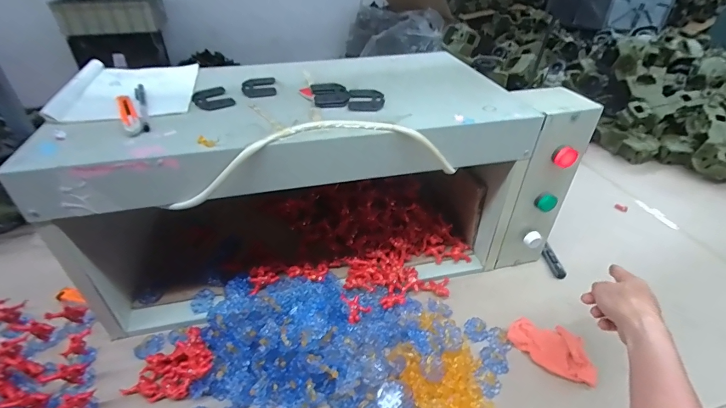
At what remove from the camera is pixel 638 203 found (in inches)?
31.05

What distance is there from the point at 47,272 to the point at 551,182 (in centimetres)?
80.4

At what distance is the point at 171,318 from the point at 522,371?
1.614ft

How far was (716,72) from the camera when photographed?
99.1 cm

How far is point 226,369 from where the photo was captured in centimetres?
45.0

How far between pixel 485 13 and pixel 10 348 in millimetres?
2505

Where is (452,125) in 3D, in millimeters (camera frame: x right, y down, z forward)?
(107, -94, 443)

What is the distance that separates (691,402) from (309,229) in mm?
526

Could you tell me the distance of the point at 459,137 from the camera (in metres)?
0.457

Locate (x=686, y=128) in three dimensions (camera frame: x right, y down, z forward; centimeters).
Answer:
(78.5, -18.4, 91.6)

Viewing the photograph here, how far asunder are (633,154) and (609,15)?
1367 mm

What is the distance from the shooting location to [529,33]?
6.016 ft

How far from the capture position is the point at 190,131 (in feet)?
1.368

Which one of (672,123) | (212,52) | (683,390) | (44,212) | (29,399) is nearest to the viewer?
(683,390)

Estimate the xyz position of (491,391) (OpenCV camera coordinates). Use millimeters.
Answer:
(160, 234, 461)

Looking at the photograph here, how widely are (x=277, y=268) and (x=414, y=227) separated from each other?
0.771 ft

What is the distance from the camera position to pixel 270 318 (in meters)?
0.487

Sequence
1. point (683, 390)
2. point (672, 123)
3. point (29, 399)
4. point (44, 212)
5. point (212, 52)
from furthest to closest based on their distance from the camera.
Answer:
point (212, 52) → point (672, 123) → point (29, 399) → point (44, 212) → point (683, 390)

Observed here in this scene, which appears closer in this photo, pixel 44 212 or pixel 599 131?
pixel 44 212

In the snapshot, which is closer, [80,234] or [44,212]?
[44,212]

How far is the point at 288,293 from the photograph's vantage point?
21.56 inches

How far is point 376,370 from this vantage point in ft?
1.459

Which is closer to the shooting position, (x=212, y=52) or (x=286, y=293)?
(x=286, y=293)
